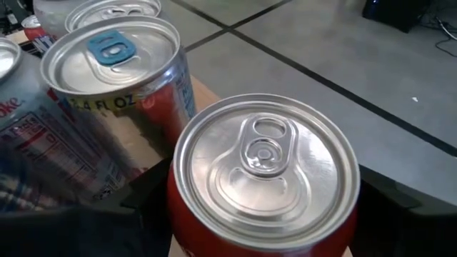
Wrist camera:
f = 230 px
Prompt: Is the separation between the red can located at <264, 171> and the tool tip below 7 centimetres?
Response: Yes

